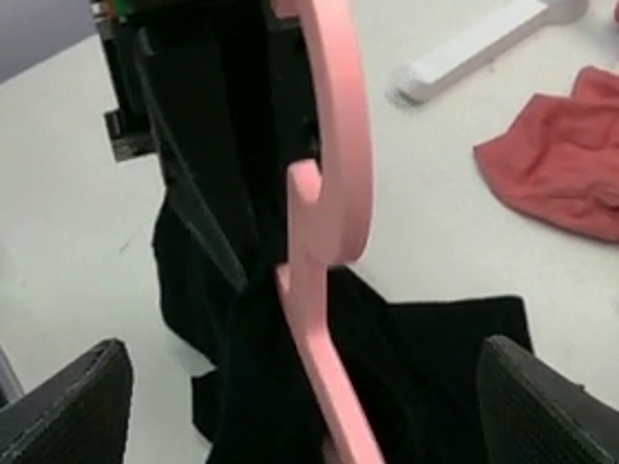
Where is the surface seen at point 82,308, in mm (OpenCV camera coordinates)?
(-169, 57, 650)

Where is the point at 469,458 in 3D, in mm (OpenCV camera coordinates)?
(89, 126, 482)

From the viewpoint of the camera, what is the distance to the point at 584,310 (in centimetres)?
58.9

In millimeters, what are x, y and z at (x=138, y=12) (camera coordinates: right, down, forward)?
(-45, -58, 229)

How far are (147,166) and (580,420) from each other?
2.148 feet

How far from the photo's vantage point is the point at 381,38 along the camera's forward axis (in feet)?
2.601

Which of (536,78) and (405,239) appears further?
(536,78)

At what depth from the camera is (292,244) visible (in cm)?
23.1

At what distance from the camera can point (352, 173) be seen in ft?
0.566

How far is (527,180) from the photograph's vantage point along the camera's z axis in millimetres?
655

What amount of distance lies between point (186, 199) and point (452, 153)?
1.489ft

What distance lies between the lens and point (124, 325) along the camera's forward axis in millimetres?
634

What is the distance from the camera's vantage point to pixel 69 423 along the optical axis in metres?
0.111

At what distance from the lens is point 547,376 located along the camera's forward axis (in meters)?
0.126

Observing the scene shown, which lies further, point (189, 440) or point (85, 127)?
point (85, 127)

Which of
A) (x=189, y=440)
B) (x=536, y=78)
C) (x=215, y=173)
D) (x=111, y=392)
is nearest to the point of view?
(x=111, y=392)

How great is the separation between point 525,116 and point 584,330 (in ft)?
0.599

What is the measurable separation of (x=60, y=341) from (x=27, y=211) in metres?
0.141

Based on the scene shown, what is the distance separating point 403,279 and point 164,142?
39.2 cm

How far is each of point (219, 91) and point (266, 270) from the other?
0.199 ft

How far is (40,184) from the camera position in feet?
2.420

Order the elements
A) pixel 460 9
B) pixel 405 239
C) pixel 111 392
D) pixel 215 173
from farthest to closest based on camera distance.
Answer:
pixel 460 9, pixel 405 239, pixel 215 173, pixel 111 392

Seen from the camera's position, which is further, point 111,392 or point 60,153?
point 60,153
